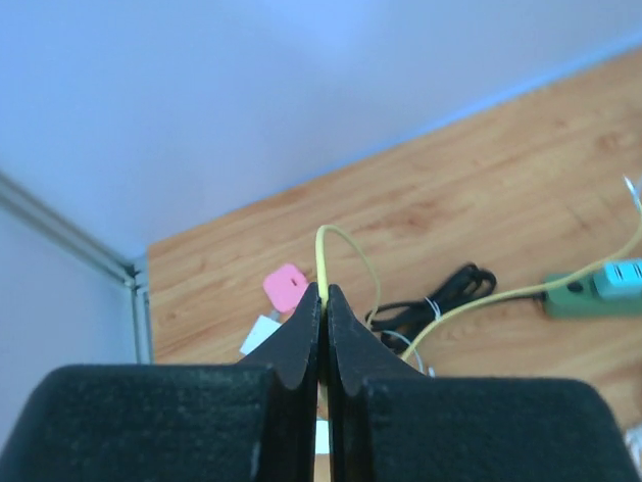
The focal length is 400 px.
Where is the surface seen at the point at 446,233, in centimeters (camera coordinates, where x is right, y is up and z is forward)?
(17.9, 1.1, 56.5)

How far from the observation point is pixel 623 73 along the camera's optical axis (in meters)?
0.635

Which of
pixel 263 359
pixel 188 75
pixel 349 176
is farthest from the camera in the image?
pixel 349 176

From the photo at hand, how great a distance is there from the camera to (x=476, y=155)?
0.622 meters

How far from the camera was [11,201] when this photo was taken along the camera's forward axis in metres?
0.507

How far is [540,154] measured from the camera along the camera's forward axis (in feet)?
1.948

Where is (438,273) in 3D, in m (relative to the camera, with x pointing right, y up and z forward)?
(0.159, -0.044, 0.537)

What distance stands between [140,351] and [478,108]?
0.678 m

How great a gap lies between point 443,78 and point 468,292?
1.086 feet

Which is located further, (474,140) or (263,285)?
(474,140)

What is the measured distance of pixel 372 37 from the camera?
1.692ft

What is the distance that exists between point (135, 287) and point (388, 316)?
442mm

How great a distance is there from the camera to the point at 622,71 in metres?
0.637

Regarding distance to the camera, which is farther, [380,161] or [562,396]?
[380,161]

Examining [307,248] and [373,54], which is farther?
[307,248]

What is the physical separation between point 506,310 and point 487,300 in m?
0.026

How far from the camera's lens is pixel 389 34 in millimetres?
519

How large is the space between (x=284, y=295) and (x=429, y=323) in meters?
0.199

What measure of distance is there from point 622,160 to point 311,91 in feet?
1.482

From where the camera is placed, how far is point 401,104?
61.9cm

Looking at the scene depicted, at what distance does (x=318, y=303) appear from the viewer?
12.6 cm

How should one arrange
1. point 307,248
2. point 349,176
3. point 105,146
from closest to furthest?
point 105,146 → point 307,248 → point 349,176

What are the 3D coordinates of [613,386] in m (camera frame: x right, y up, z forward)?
(0.318, -0.158, 0.421)
